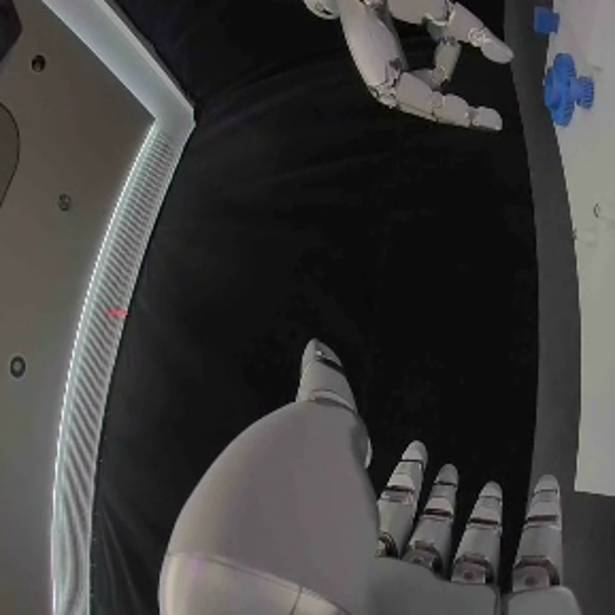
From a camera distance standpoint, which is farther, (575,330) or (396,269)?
(396,269)

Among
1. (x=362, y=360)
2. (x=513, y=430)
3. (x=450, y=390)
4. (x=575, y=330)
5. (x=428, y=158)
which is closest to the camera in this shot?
(x=575, y=330)

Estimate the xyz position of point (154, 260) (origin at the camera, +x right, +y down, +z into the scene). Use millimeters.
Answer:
(-753, -209, 1343)

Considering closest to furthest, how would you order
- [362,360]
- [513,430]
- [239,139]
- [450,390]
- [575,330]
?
[575,330]
[513,430]
[450,390]
[362,360]
[239,139]

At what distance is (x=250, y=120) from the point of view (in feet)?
4.435

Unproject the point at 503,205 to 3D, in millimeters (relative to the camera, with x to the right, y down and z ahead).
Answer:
(465, -225, 599)

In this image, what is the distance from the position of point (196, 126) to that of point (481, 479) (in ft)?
6.746

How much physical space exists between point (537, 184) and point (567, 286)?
0.141m

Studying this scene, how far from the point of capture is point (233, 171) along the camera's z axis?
1231 mm

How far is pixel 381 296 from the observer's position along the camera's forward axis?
0.667m

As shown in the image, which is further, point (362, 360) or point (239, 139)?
point (239, 139)

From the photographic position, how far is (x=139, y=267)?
1.421 meters

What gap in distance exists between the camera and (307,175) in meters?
0.963

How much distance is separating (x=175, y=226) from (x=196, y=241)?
0.842 ft

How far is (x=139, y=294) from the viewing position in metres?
1.316

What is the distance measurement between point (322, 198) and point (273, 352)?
0.404 meters

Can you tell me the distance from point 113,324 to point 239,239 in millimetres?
810

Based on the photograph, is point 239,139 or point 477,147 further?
point 239,139

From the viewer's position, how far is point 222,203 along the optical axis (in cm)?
117.4

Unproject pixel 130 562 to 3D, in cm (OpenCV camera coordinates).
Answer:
(-71.3, 72.0, 80.4)

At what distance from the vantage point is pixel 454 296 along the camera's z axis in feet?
1.908

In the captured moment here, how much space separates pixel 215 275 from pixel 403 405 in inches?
29.27

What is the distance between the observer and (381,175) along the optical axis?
2.654ft
